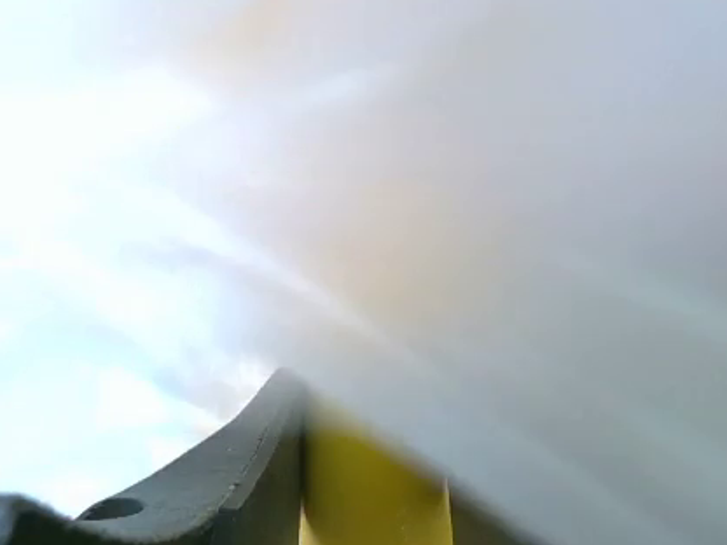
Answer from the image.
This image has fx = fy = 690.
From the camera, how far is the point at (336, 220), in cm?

Around 24.2 cm.

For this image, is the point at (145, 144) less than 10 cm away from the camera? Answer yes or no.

No.

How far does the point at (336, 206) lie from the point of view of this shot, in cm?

Around 24.3 cm.

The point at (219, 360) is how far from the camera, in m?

Around 0.249 m.

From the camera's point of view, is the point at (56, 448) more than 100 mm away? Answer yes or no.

Yes.

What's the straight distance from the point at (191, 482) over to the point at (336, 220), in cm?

Around 16.5 cm.

